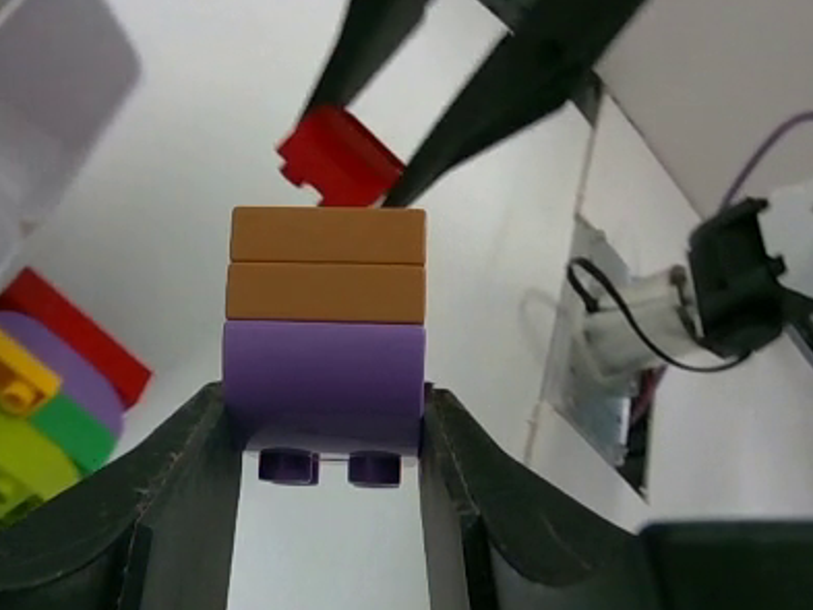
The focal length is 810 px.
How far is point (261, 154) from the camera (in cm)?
44.7
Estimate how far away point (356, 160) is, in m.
0.25
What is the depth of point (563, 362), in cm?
58.8
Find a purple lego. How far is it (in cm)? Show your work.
Position in the image: (83, 387)
Opposite edges: (1, 311), (123, 419)
Apparent size = √((123 - 1)² + (419 - 311)²) = 163 px
Physical size ≈ 5.7 cm
Distance from the camera = focal length · physical size / apparent size = 810 · 5.7 / 163 = 28.3 cm
